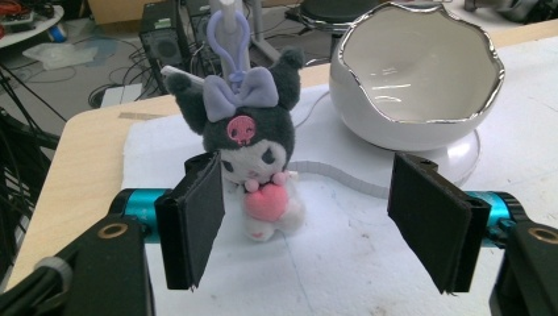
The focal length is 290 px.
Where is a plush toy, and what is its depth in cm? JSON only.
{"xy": [237, 115], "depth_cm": 18.1}
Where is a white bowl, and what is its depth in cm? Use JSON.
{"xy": [417, 71], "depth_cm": 29.2}
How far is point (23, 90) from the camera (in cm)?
169.8
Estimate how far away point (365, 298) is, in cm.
18.9
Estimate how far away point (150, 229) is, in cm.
7.6
